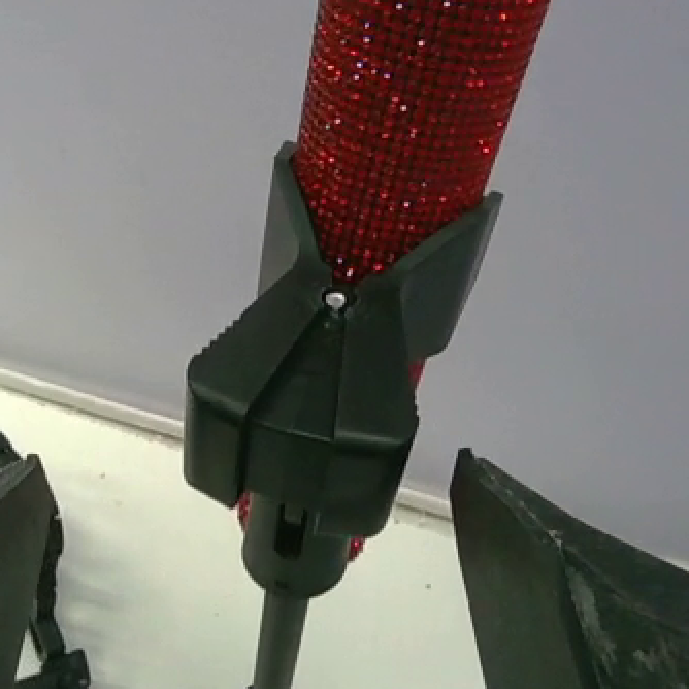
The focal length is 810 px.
The sideways correction needed to align the end effector with the red microphone at column 438, row 60 is 3.1 cm to the right.
The distance from the camera to the red microphone at column 438, row 60 comes out to 12.7 cm.
